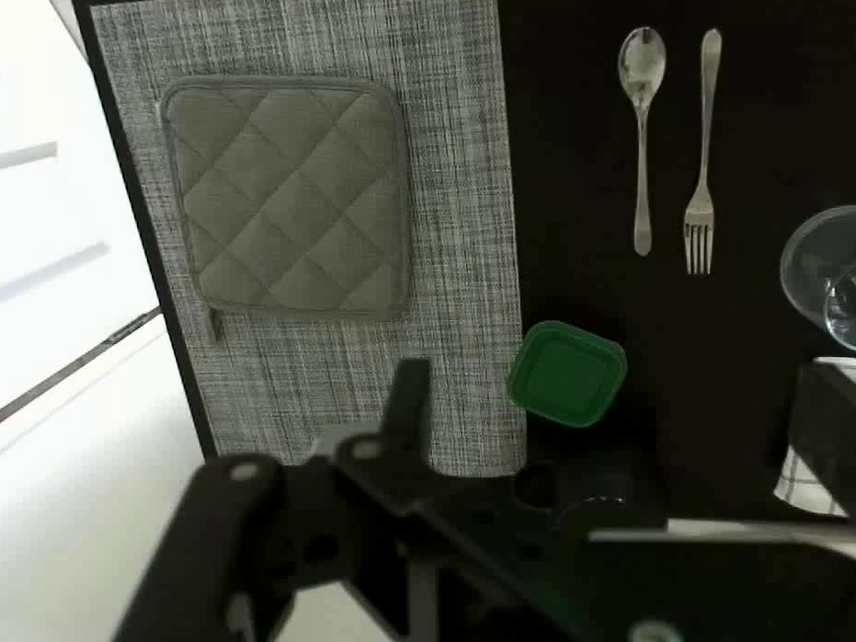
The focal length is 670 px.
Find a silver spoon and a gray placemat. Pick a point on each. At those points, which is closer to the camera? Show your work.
Silver spoon: at (644, 51), depth ≈ 48.8 cm
Gray placemat: at (292, 376), depth ≈ 66.3 cm
Comparison: 48.8 < 66.3
Answer: silver spoon
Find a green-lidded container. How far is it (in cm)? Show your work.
Position in the image: (566, 376)
Edges: (517, 355), (615, 394)
Span in the image = √((615 - 517)² + (394 - 355)²) = 105 px
Physical span ≈ 9.1 cm
Distance = focal length · physical span / span in the image = 670 · 9.1 / 105 = 58.1 cm
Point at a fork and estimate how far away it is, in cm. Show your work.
Position in the image: (697, 215)
Edges: (697, 273), (707, 31)
Span in the image = √((707 - 697)² + (273 - 31)²) = 242 px
Physical span ≈ 18.4 cm
Distance = focal length · physical span / span in the image = 670 · 18.4 / 242 = 50.9 cm
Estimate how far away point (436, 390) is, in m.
0.643
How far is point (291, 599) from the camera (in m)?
0.113
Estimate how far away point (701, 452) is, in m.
0.626
